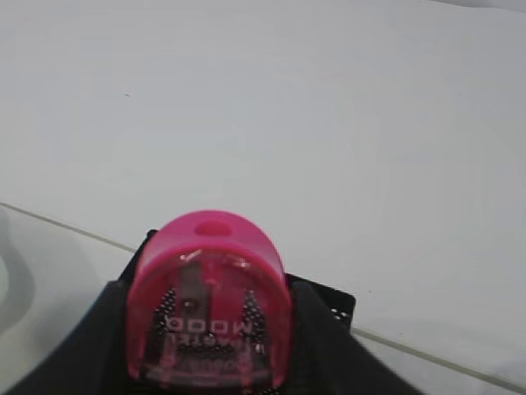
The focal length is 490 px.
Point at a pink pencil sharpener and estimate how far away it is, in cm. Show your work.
Position in the image: (209, 294)
Opposite edges: (209, 210), (209, 390)
Size in pixels = 390 - 210 = 180 px
Physical size ≈ 3.8 cm
Distance from the camera = focal length · physical size / size in pixels = 490 · 3.8 / 180 = 10.3 cm
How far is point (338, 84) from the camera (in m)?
0.476
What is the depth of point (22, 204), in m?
0.330
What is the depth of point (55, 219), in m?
0.320
